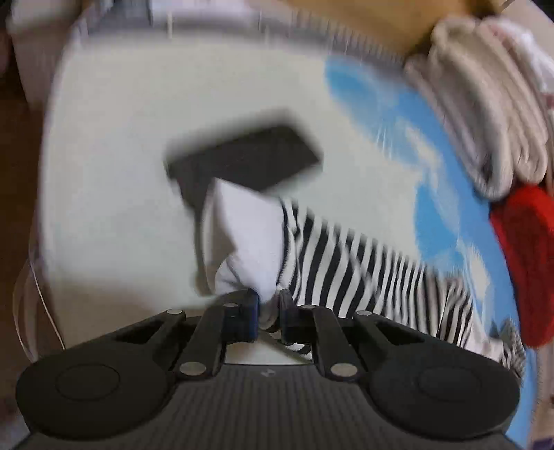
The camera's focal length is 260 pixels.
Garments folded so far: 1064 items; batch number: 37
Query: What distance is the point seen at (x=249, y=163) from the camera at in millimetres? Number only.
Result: 248
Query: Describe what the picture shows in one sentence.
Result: A black gripper reaches toward a crumpled black-and-white striped cloth on a pale surface, with more fabrics in the blurry background.
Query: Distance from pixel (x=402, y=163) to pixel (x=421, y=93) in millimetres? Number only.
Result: 551
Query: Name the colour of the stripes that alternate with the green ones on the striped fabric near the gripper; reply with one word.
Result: Black
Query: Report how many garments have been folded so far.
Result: 1064 items
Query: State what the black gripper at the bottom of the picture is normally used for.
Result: grasping and holding objects
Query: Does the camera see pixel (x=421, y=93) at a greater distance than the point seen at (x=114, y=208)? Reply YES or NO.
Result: YES.
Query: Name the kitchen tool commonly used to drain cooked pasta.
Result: a colander
